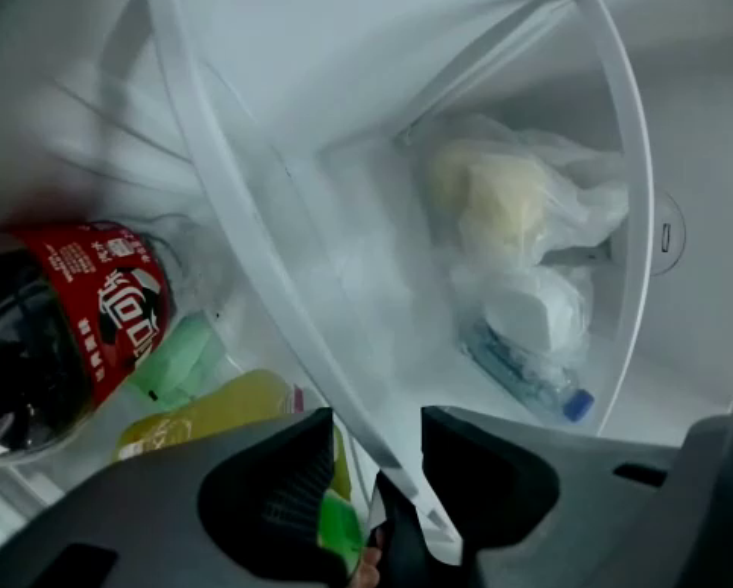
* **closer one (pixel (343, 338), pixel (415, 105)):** pixel (415, 105)
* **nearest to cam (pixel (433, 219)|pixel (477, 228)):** pixel (477, 228)
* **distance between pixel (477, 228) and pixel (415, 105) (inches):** 5.9
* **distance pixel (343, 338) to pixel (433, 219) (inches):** 9.1
